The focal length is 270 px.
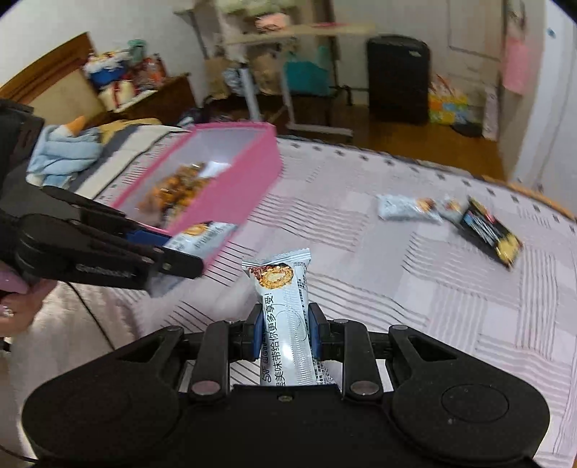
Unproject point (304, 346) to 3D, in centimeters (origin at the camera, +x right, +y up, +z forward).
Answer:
(0.7, -5.0, 11.6)

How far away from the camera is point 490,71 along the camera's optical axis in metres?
1.128

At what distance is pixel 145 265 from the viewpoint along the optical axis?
0.159 m

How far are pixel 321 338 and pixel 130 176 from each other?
79.1 centimetres

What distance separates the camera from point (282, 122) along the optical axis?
1.442 metres

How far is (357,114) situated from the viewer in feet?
5.388

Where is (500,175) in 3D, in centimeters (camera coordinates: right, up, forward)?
(109.5, 32.0, 109.0)

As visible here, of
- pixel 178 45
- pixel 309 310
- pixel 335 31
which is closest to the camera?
pixel 309 310

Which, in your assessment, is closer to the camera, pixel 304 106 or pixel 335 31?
pixel 335 31

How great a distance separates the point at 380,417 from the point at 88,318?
1.603 feet

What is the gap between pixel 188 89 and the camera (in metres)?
1.336

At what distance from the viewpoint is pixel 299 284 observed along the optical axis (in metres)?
0.139

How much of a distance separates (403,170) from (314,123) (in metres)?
1.178

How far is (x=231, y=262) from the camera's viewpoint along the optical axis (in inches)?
15.95

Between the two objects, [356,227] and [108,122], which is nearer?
[356,227]

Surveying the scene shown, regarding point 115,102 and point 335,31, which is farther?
point 115,102

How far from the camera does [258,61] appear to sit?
56.41 inches

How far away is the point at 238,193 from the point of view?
439mm

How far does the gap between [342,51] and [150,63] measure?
1.135m

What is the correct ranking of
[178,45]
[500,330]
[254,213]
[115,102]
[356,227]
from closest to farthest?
[500,330], [356,227], [254,213], [115,102], [178,45]

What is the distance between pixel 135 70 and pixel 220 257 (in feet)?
4.697

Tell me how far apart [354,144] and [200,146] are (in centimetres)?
100.9

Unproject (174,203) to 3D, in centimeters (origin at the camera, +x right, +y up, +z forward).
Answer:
(-18.0, 5.0, 41.2)
